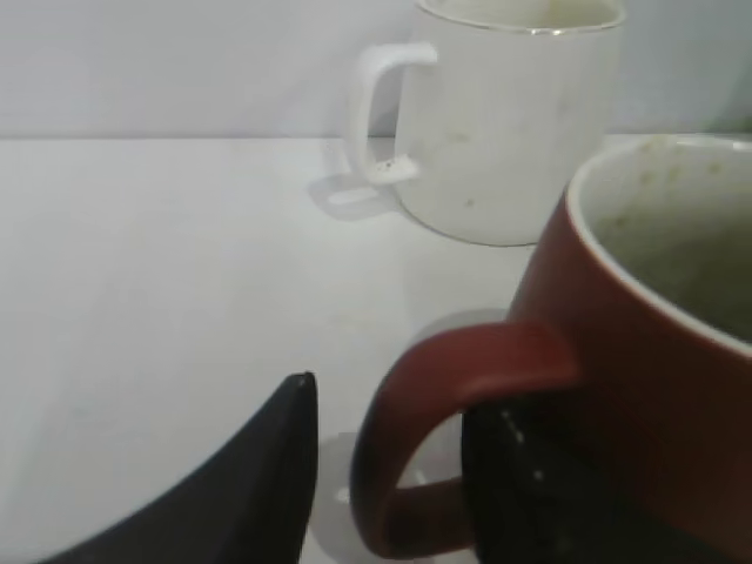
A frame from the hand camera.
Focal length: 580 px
- Figure out whether the red cup at (657, 388) lies left or right of the hand.
- Going by the photo, right.
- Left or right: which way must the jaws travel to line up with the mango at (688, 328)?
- I don't see a mango.
